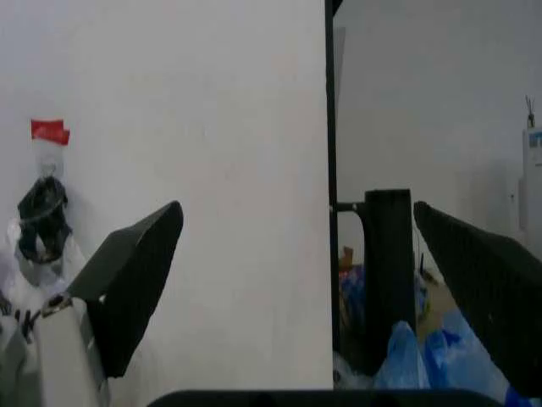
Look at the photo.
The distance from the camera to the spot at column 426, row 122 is 2.291 m.
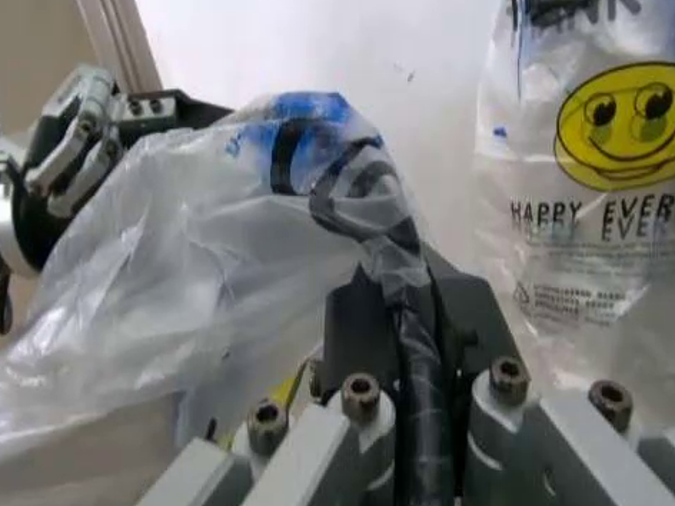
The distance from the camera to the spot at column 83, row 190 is 0.237 m.
